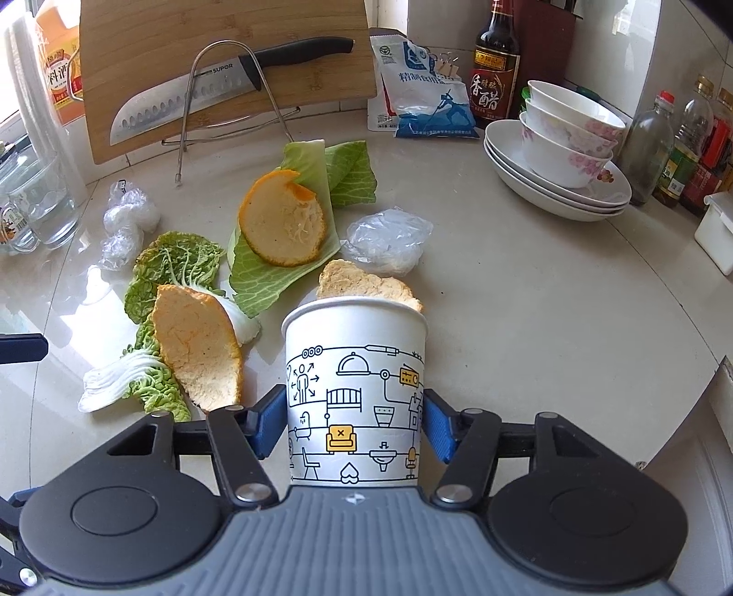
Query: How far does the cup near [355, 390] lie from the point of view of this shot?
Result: 0.111 meters.
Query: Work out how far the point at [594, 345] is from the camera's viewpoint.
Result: 0.210 meters.
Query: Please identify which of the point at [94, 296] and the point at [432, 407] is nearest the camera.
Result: The point at [432, 407].
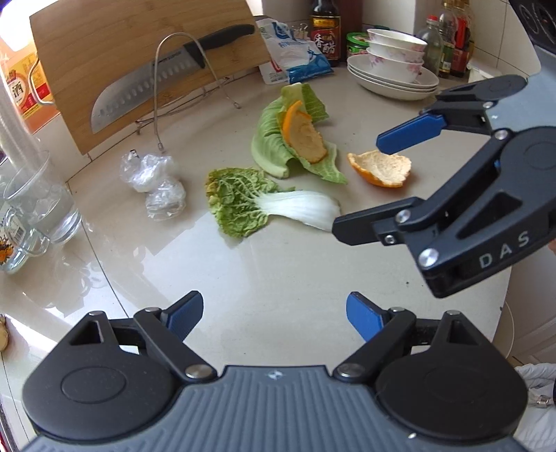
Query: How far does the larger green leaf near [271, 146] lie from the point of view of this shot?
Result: 0.265 meters.
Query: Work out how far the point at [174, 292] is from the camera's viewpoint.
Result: 0.200 meters.
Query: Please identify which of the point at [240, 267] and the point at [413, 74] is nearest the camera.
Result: The point at [240, 267].
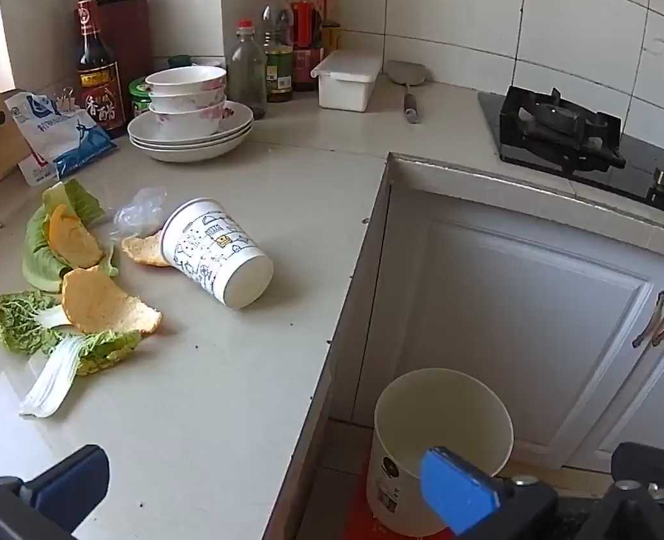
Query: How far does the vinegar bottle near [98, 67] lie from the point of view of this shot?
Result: 0.648 meters.
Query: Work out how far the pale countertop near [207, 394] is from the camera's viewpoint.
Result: 0.324 meters.
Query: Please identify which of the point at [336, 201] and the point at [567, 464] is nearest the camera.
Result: The point at [336, 201].
